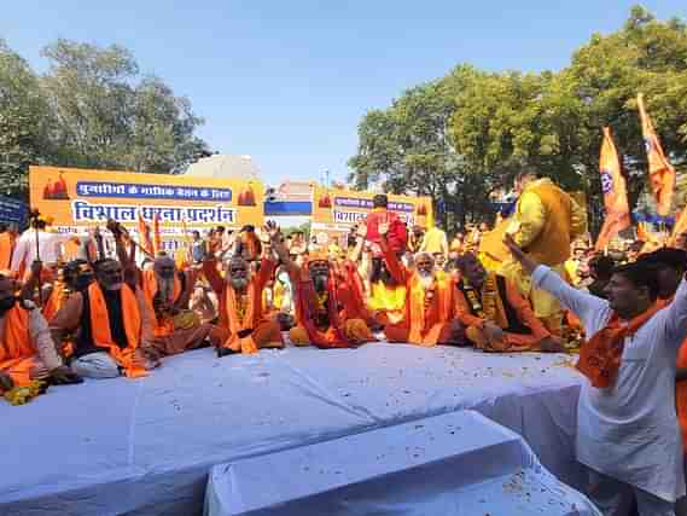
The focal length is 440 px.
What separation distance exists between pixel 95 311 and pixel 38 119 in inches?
809

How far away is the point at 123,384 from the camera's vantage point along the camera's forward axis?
9.90 feet

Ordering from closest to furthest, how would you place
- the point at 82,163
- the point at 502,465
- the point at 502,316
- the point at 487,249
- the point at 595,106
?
the point at 502,465 < the point at 502,316 < the point at 487,249 < the point at 595,106 < the point at 82,163

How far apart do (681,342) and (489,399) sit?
105 centimetres

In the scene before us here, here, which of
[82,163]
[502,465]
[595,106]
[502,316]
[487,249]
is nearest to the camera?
[502,465]

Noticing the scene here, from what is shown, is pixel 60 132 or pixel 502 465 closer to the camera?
pixel 502 465

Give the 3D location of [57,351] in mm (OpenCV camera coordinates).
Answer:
(-2214, 719, 3339)

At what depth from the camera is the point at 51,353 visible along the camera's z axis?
120 inches

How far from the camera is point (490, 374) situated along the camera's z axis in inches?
122

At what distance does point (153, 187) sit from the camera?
1051 cm

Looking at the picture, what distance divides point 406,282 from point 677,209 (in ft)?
28.7

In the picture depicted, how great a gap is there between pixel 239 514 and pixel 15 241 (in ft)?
21.3

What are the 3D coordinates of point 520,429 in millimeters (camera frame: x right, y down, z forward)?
(1064, 1030, 2691)

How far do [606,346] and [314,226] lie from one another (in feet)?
37.1

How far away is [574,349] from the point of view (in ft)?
12.9

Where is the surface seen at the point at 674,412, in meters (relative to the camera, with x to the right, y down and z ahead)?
(1.42, 0.66, 1.95)

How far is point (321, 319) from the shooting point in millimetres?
4397

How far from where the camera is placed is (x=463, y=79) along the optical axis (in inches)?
865

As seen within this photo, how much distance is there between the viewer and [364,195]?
14008 mm

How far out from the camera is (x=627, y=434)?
1.97 meters

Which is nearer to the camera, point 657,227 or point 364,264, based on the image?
point 364,264

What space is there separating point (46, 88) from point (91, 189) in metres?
16.3

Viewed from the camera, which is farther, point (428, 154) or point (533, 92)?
point (428, 154)
